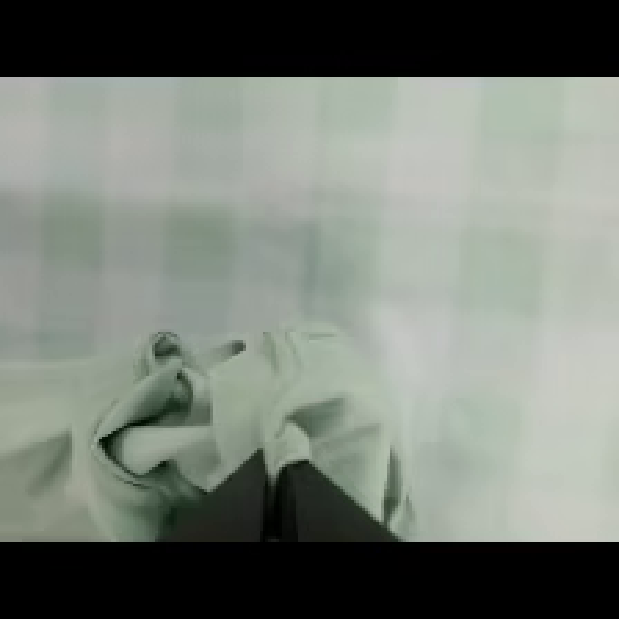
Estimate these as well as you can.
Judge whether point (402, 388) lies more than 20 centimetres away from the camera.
yes
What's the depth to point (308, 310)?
about 32.4 centimetres
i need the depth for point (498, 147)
about 30.6 centimetres
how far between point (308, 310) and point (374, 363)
about 4.3 centimetres
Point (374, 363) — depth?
about 32.0 centimetres
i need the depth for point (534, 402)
about 31.4 centimetres
